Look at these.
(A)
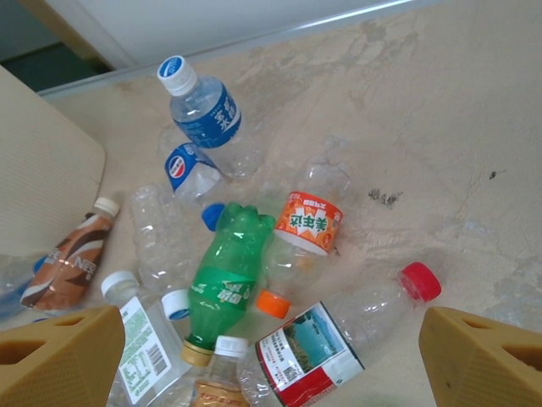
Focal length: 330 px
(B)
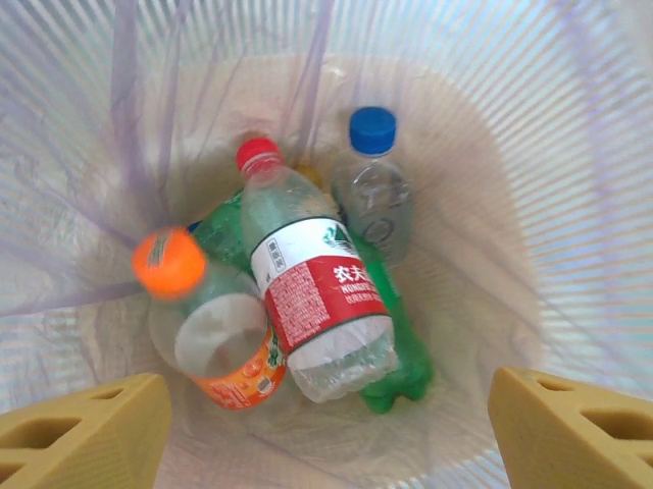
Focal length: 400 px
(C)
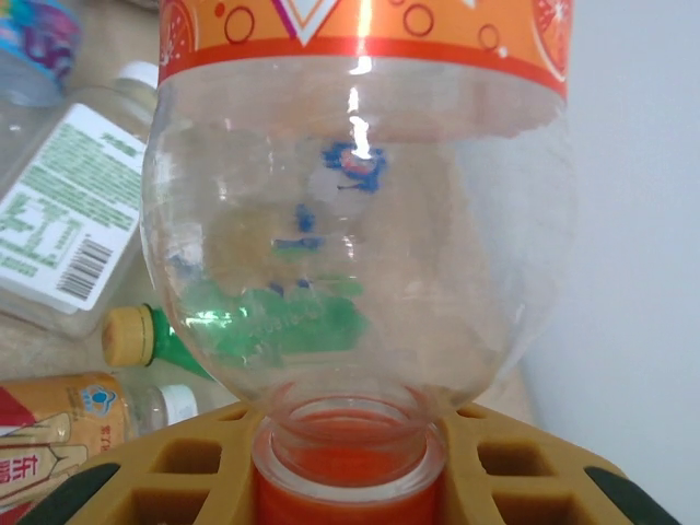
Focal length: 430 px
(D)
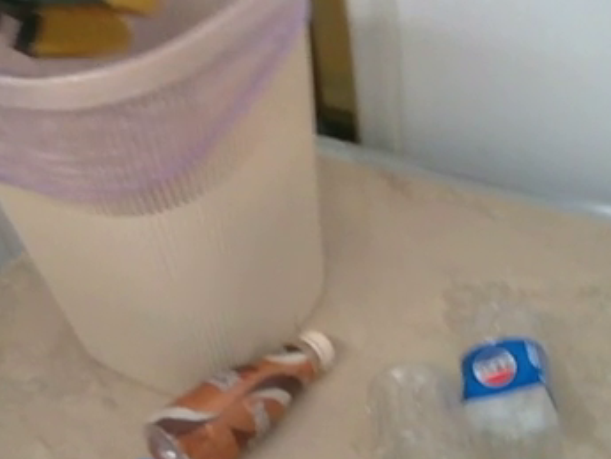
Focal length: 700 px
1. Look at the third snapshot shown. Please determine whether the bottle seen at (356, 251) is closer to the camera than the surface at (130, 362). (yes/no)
Yes.
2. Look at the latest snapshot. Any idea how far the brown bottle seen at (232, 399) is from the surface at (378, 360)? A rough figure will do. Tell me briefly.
Estimated: 14 cm.
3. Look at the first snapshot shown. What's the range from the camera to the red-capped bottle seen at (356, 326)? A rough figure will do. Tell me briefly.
About 26 cm.
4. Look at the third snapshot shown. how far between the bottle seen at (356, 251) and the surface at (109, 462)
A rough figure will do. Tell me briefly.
About 5 cm, straight-line.
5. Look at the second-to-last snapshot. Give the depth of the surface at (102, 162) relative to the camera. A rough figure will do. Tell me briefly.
Roughly 22 cm from the viewpoint.
